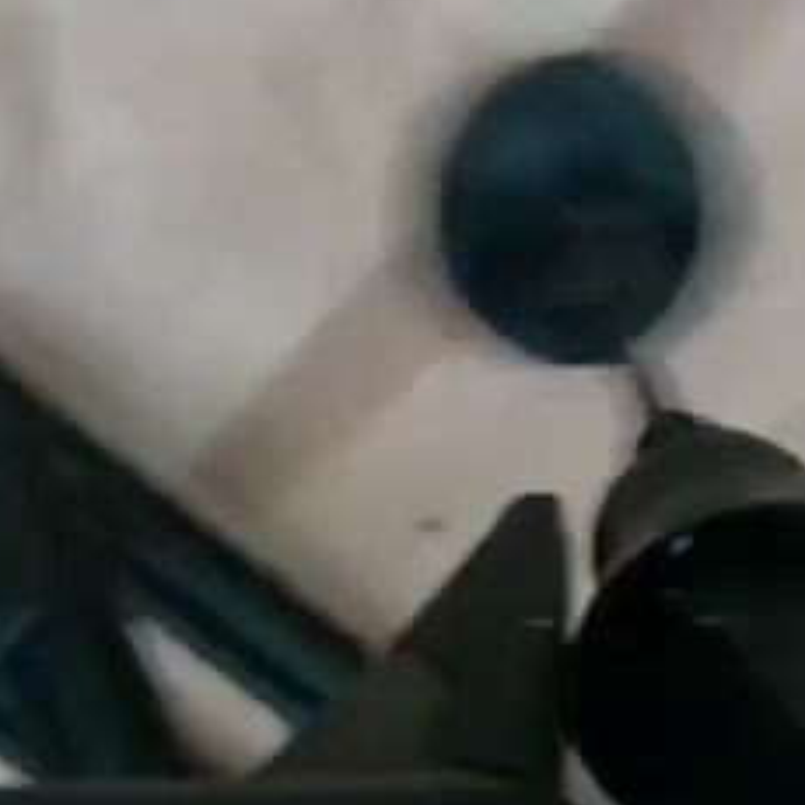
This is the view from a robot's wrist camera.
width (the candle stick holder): 5.8 cm.
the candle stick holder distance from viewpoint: 24.6 cm.
